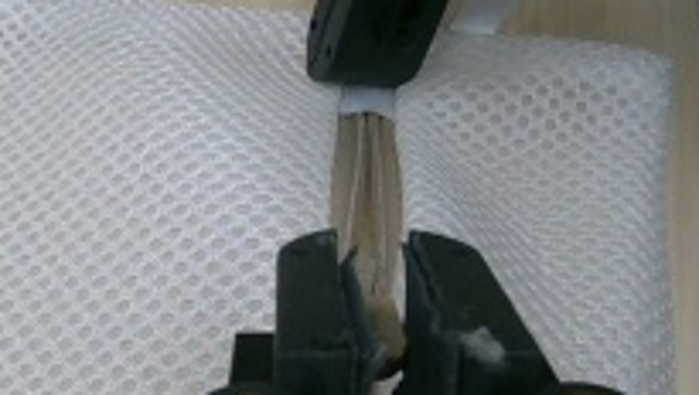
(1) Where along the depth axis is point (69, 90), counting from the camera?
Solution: approx. 7.0 in
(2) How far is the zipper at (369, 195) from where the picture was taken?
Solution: approx. 6.4 in
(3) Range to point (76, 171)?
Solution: approx. 6.5 in
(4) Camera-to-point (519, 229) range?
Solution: approx. 6.2 in
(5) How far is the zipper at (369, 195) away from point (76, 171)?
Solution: approx. 2.6 in
